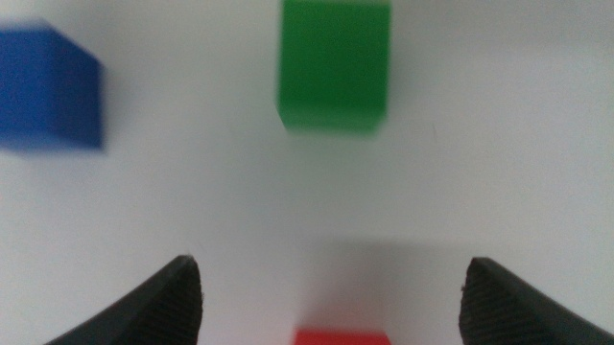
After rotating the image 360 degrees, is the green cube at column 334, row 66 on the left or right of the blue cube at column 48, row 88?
Right.

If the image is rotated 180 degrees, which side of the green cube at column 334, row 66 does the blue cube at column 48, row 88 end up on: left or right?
Right.

